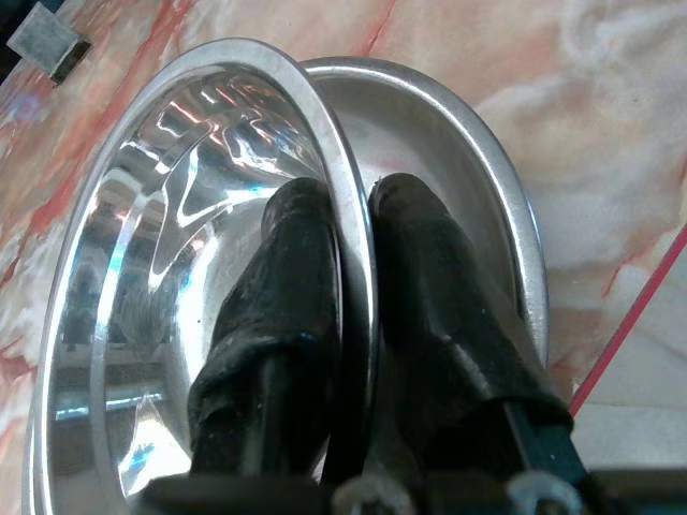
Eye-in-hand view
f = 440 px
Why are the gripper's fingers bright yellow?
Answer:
They aren't yellow; they're black.
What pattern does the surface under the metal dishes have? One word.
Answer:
Marbled
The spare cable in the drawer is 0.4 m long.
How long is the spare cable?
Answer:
The spare cable is 0.4 m long.
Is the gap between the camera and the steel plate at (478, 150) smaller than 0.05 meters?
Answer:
nope
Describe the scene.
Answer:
A black two-fingered gripper is at the rim of a shiny, round metal dish, with a second metal dish beside it. They are over a surface with a pink, white and orange marbled pattern. A small grey block-like object is in the top left corner, and a red edge runs along the right side.
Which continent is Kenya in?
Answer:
Kenya is in Africa.
